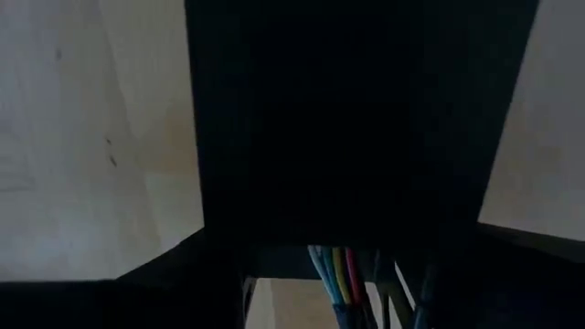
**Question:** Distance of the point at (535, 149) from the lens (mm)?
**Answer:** around 98 millimeters

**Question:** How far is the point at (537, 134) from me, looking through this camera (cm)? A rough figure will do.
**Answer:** around 10 centimeters

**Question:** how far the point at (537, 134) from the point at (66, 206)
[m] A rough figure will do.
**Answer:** around 0.17 meters

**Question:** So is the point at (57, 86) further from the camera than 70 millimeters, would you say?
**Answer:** yep

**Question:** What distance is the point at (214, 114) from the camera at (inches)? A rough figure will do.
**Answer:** around 2 inches

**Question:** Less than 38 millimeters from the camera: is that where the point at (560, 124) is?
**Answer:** nope

